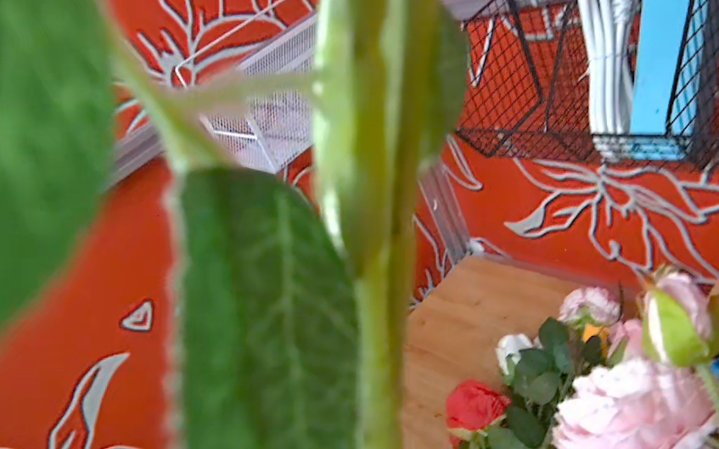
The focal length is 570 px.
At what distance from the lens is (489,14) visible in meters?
0.672

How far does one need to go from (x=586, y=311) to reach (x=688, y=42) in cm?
31.9

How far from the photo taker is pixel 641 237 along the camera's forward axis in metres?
0.715

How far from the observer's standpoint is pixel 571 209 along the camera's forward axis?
77.7 centimetres

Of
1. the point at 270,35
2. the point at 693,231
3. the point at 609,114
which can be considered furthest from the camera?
the point at 270,35

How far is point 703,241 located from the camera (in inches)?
25.53

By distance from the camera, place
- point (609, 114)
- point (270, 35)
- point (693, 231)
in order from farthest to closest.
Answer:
point (270, 35), point (693, 231), point (609, 114)

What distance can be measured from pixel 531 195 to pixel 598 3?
372 millimetres

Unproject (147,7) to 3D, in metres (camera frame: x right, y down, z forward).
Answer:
(-0.246, -0.234, 0.687)

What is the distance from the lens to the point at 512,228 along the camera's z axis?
899mm

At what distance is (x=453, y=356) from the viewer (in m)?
0.795

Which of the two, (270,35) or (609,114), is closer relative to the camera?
(609,114)

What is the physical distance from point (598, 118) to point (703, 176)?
211 mm

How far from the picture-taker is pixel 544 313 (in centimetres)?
78.4

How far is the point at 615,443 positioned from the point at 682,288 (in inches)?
2.33

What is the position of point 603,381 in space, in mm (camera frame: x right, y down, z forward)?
(97, 59, 222)

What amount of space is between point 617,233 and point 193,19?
0.593 metres

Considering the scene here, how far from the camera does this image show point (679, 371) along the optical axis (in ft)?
0.673

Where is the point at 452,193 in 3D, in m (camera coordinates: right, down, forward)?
(0.157, -0.045, 0.961)

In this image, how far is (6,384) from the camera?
646 millimetres

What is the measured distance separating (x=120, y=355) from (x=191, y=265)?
0.722 metres

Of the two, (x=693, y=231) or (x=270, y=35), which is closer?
(x=693, y=231)
